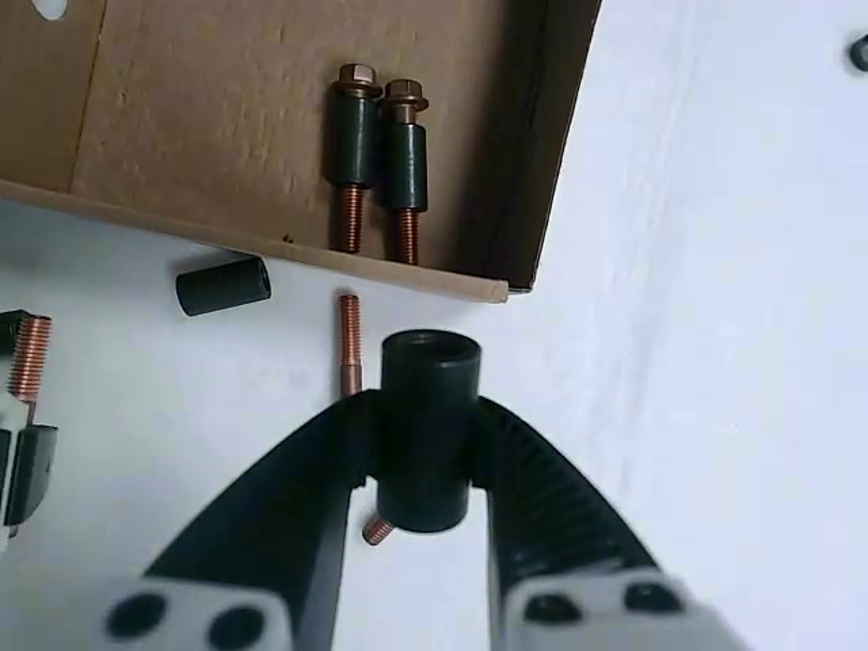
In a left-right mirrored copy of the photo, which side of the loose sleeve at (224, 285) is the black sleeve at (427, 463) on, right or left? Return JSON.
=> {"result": "left"}
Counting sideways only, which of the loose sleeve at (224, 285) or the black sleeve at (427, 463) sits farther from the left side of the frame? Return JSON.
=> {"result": "the black sleeve"}
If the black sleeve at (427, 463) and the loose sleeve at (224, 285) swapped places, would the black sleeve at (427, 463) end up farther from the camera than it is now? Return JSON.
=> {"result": "yes"}
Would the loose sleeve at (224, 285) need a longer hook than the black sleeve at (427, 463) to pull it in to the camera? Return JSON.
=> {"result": "yes"}
